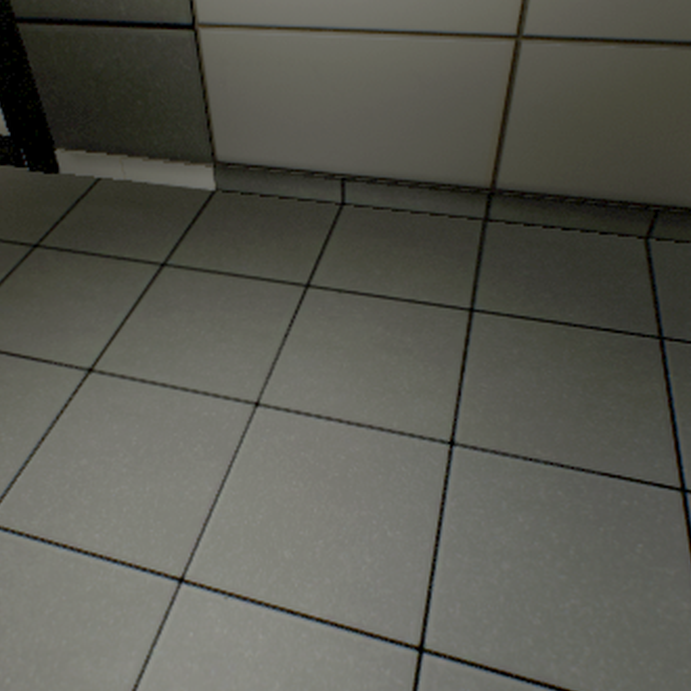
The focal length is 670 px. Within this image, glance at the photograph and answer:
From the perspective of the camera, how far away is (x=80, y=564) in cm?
142

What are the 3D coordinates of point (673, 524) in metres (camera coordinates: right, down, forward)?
(0.68, 0.38, 1.54)

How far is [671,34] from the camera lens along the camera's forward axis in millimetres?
1869

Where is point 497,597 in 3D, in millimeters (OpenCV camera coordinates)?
(291, 500, 1409)

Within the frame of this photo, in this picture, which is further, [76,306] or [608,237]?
[608,237]

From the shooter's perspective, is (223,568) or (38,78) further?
(38,78)

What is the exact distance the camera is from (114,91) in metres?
2.32

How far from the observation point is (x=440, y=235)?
230 cm

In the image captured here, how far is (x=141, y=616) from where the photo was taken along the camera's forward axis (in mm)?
1349

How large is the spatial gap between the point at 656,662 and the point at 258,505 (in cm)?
82

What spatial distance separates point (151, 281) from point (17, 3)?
1107 millimetres

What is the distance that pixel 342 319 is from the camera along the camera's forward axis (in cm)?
199

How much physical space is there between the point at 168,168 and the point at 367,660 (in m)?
1.88

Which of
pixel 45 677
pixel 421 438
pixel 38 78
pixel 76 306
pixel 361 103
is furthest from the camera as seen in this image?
pixel 38 78

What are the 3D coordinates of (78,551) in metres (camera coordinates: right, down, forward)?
(-0.60, 0.45, 1.44)

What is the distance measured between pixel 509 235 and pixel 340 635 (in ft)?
4.74

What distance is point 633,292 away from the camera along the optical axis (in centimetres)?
209

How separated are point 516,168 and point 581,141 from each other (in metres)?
0.20

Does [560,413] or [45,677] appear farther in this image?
[560,413]

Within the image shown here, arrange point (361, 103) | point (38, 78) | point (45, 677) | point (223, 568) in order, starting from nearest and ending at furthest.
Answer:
point (45, 677)
point (223, 568)
point (361, 103)
point (38, 78)

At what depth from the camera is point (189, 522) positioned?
150 cm

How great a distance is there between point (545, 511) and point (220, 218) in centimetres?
146

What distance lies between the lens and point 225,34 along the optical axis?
2097mm
